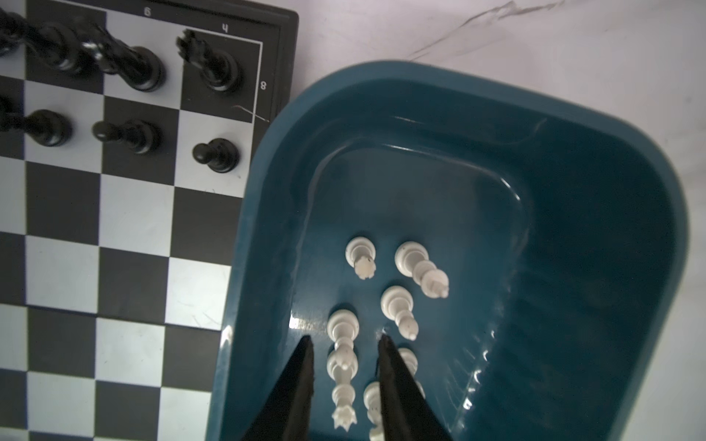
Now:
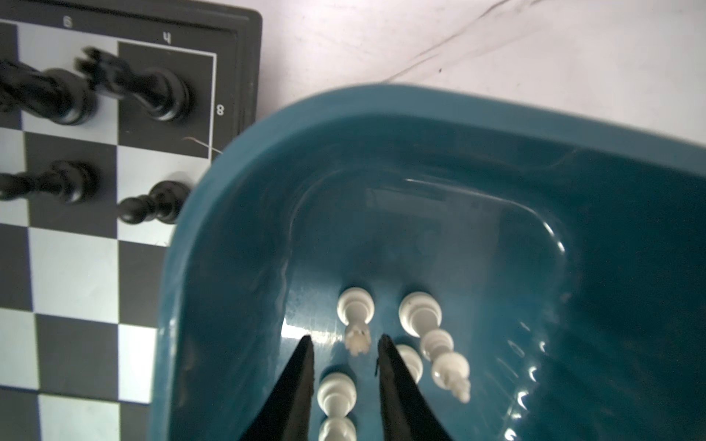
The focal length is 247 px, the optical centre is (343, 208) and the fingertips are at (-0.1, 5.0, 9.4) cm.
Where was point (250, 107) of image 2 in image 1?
[287, 84]
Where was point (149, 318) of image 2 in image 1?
[194, 253]
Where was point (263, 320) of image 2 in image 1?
[286, 262]
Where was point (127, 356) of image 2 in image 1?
[174, 284]
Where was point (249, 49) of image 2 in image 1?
[288, 40]
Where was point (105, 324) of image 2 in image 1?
[158, 257]
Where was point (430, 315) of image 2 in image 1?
[419, 256]
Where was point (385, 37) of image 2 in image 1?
[388, 38]
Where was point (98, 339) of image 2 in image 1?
[151, 270]
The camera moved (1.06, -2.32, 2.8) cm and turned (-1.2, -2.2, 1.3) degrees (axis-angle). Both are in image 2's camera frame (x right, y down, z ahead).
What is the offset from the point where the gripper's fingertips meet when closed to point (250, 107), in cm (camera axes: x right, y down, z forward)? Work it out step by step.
Match in image 1: (287, 84)
Lens distortion: small
With the camera's turn undone = (287, 84) rotated by (1.2, 2.2, -1.3) degrees = (293, 80)
Shift in x = 293 - 250 = 43 px
Pixels from centre = 293 - 343 = -50 px
Depth = (focal length * move right - pixels from centre * move ahead) / shift = (247 * 1.06 - (-50) * 2.8) / 43 = (261.82 - (-140)) / 43 = 401.82 / 43 = 9.3 cm
Right of the camera: about -3.5 cm
Down from the camera: about -3.6 cm
Offset = (right, down, depth) - fingertips = (-3.5, -3.6, 9.3) - (-0.1, 5.0, 9.4) = (-3.4, -8.6, -0.1) cm
Would closing now pinch that exact spot? no
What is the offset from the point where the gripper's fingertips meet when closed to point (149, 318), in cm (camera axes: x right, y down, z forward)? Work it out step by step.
Match in image 1: (194, 253)
Lens distortion: small
With the camera's turn undone = (194, 253) rotated by (1.2, 2.2, -1.3) degrees = (208, 250)
Shift in y = 250 - 318 = -68 px
Pixels from centre = 250 - 208 = 42 px
Depth = (focal length * move down - pixels from centre * move ahead) / shift = (247 * (-2.32) - 42 * 2.8) / (-68) = (-573.04 - 117.6) / (-68) = -690.64 / (-68) = 10.2 cm
Right of the camera: about -8.0 cm
Down from the camera: about 4.3 cm
Offset = (right, down, depth) - fingertips = (-8.0, 4.3, 10.2) - (-0.1, 5.0, 9.4) = (-7.9, -0.7, 0.8) cm
Would closing now pinch that exact spot? no
